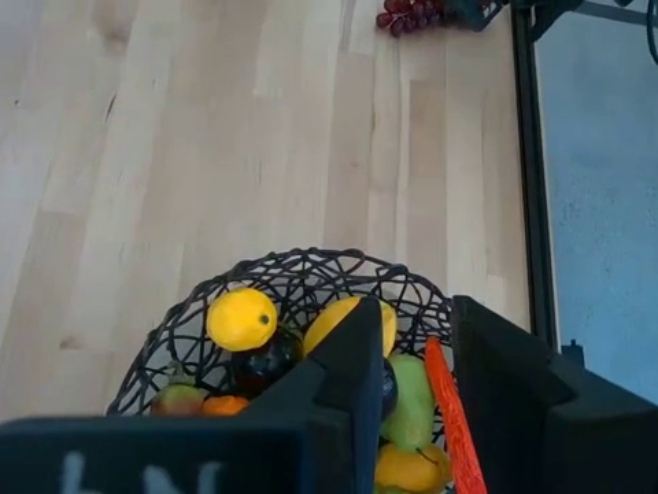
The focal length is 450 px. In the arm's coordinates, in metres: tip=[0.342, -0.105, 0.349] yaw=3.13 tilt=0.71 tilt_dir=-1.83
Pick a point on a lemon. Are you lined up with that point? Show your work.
Lemon: at (243, 317)
Where the gripper would land, going straight down: (306, 378)
Error right in the picture ≈ -0.057 m
Error up in the picture ≈ 0.039 m
Picture right, in the arm's axes = (cos(yaw), sin(yaw)) = (cos(3.13), sin(3.13)) = (-1.000, 0.012)
Picture up, in the arm's axes = (-sin(yaw), cos(yaw)) = (-0.012, -1.000)
Move = error right × picture right + error up × picture up = -0.057 × (-1.000, 0.012) + 0.039 × (-0.012, -1.000) = (0.057, -0.040) m
Goal = tip + move = (0.342, -0.105) + (0.057, -0.040) = (0.399, -0.145) m
Length of the move = √(0.057² + (-0.040)²) = 0.070 m
Lined up (within 0.02 m)? 0.070 ≥ 0.02, so no
